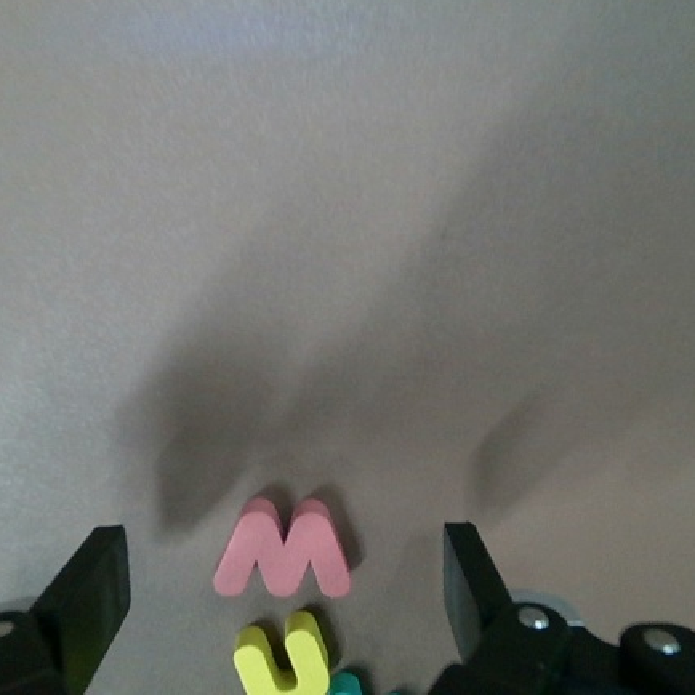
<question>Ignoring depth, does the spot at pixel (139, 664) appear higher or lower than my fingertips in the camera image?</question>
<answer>lower</answer>
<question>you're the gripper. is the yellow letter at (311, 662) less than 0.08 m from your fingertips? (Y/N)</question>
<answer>Y</answer>
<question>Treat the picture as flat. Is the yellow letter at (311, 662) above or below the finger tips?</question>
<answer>below</answer>
